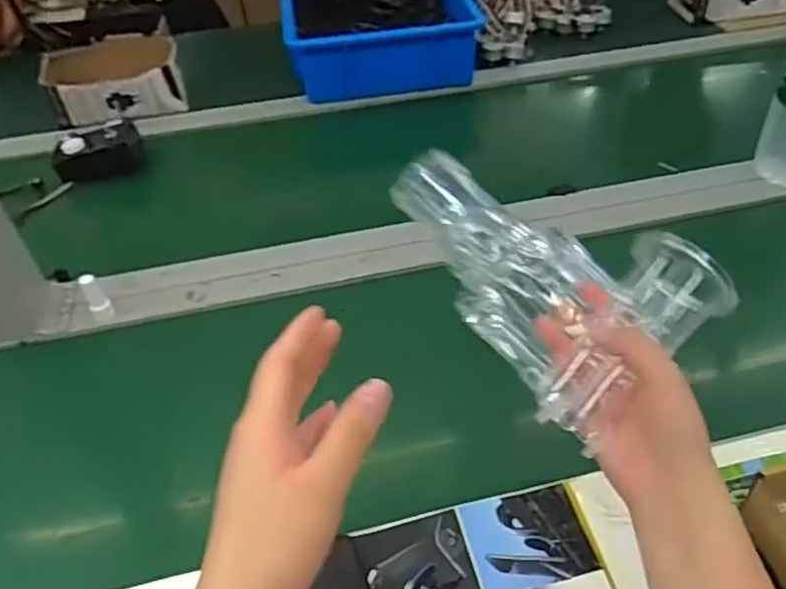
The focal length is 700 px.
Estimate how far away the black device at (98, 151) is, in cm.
87.7
